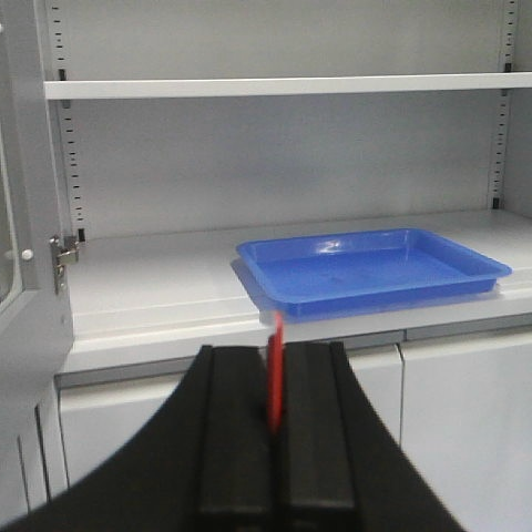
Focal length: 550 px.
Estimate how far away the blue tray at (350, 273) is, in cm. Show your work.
Physical size ≈ 33.4 cm
Opposite edges: (258, 282), (497, 261)
Size in the image = √((497 - 258)² + (282 - 261)²) = 240 px
Depth = focal length · physical size / size in the image = 550 · 33.4 / 240 = 76.5 cm
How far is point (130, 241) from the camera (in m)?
0.989
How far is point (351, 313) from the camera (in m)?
0.669
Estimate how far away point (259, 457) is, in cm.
8.2
